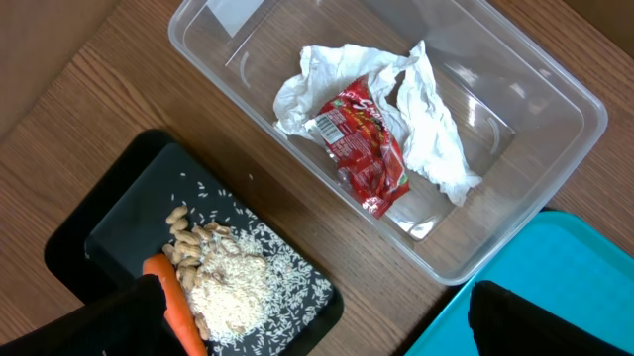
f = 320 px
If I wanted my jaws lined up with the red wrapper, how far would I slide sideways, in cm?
My estimate is 2.9 cm to the right.
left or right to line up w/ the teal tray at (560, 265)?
Right, I think.
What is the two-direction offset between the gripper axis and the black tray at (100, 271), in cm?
It's 24.5 cm to the left and 18.0 cm down.
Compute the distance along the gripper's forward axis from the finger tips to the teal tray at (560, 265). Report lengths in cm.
Roughly 18.9 cm.
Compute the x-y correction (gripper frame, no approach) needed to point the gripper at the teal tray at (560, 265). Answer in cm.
The alignment correction needed for the teal tray at (560, 265) in the gripper's own frame is 25.3 cm to the right and 15.6 cm down.
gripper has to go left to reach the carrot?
yes
